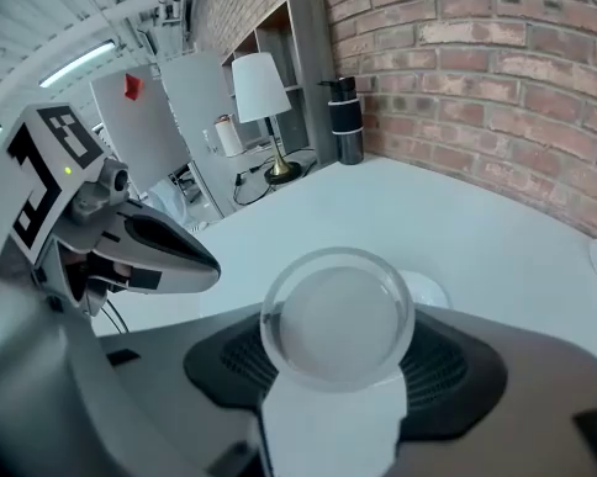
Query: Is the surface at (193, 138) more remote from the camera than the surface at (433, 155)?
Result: Yes
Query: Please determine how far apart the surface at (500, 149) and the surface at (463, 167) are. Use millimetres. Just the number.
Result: 99
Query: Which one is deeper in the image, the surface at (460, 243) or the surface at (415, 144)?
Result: surface at (415, 144)
